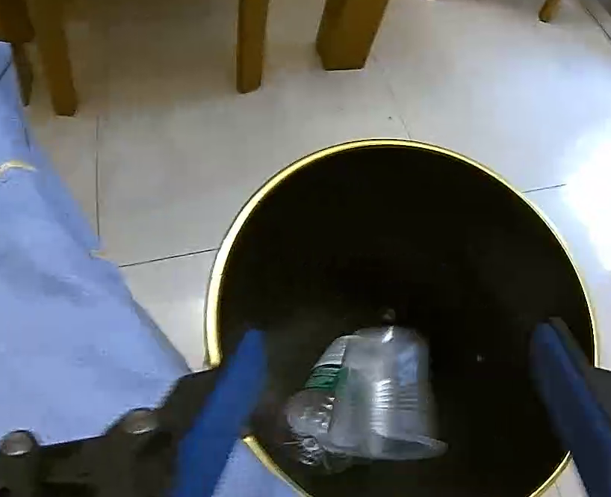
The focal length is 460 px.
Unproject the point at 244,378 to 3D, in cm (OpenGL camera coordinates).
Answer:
(-1.5, -3.0, -10.4)

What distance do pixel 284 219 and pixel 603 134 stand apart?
107.7cm

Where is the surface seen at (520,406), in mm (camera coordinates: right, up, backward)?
(152, -120, -297)

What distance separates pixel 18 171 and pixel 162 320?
464 millimetres

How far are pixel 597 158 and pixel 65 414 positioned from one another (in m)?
1.15

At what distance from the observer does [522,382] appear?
0.31 meters

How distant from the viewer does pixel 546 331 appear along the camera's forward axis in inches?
3.77

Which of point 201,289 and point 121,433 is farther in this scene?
point 201,289

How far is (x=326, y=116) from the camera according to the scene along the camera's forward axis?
0.84 m

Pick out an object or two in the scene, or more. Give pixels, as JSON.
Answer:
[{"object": "clear ribbed plastic cup", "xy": [387, 397]}]

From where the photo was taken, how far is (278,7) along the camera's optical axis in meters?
0.96

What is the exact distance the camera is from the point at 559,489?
0.60m

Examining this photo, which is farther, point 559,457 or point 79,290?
point 559,457

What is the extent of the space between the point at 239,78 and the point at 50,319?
0.72 metres

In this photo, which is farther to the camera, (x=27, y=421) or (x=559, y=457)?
(x=559, y=457)

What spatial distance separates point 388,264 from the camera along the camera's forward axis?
1.176ft

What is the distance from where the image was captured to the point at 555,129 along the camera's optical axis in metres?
0.94

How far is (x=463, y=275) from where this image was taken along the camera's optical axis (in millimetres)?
347
